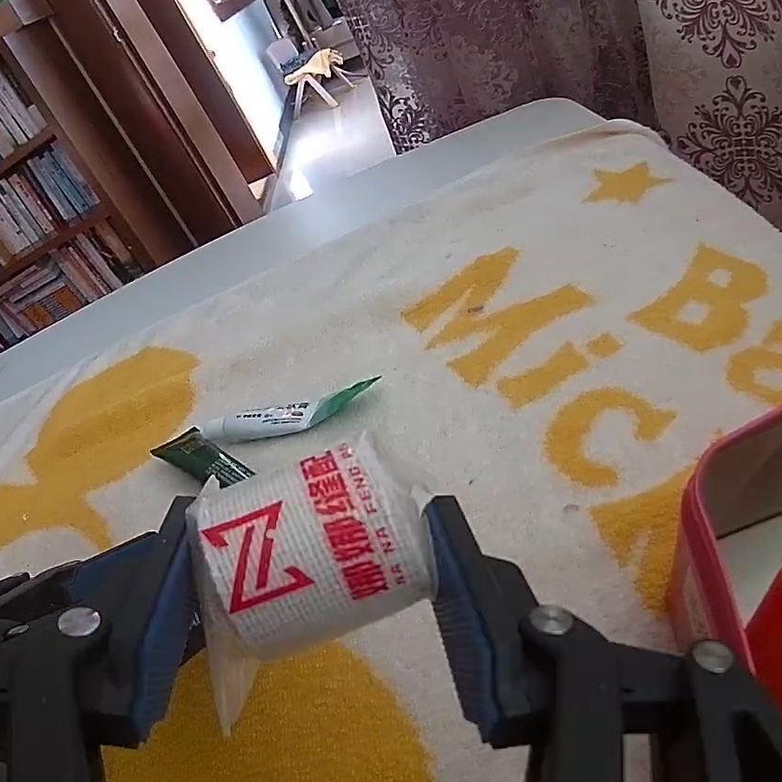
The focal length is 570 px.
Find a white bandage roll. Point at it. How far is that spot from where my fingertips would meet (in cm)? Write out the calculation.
Where the fingertips would meet: at (317, 522), depth ≈ 12.9 cm
White bandage roll: at (310, 551), depth ≈ 9.2 cm
Forward = object depth − fingertip depth = 9.2 − 12.9 = -3.7 cm
Right of the fingertips ≈ -0.1 cm
Down from the fingertips ≈ -0.5 cm
Straight-line distance = √(forward² + right² + down²) = √((-3.7)² + (-0.1)² + (-0.5)²) = 3.7 cm
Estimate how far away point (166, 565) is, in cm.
9.1
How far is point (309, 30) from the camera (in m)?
3.375
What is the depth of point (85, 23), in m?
1.184
